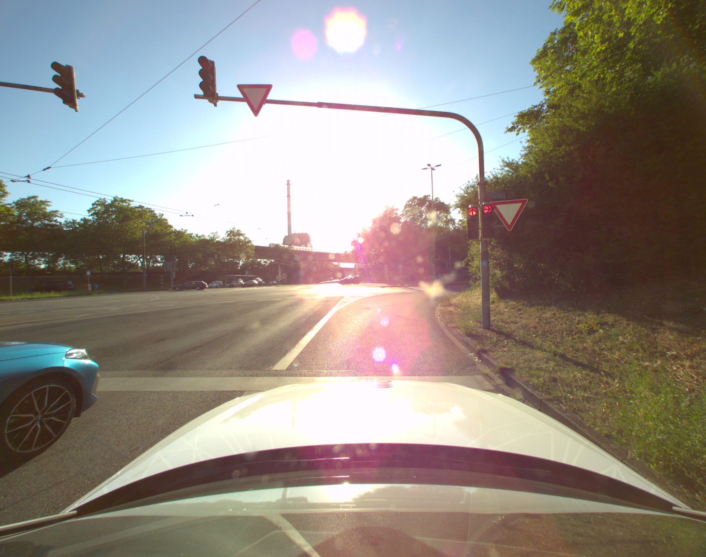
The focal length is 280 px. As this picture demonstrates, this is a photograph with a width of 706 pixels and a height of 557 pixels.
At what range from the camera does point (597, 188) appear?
21.1ft

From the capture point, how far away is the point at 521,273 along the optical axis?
9.31 meters

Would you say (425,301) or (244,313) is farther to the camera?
(425,301)

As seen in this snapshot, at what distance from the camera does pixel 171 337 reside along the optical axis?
7485mm

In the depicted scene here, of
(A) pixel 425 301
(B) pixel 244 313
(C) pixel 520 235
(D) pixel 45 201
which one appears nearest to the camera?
(C) pixel 520 235

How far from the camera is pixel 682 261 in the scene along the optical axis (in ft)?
18.8

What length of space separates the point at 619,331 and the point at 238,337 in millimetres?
7994

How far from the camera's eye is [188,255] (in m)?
64.2

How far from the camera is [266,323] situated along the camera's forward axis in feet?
30.6

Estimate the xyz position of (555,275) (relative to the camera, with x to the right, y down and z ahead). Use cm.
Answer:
(538, -9, 716)

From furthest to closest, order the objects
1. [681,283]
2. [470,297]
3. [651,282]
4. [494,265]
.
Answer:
[470,297]
[494,265]
[651,282]
[681,283]

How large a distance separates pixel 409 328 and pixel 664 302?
515cm

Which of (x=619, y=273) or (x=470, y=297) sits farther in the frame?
(x=470, y=297)

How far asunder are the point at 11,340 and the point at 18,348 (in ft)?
1.49

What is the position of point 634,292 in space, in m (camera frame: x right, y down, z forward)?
(6.13, 0.29, 5.80)

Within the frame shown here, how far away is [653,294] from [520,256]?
3.61 meters

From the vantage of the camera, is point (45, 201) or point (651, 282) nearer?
point (651, 282)

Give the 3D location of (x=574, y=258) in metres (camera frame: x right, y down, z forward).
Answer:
(6.22, -0.56, 7.56)

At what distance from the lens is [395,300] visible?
16052 millimetres

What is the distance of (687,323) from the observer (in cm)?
414

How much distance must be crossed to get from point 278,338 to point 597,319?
6.97 m

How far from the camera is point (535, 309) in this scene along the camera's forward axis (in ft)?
24.6

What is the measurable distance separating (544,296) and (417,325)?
3.94 m
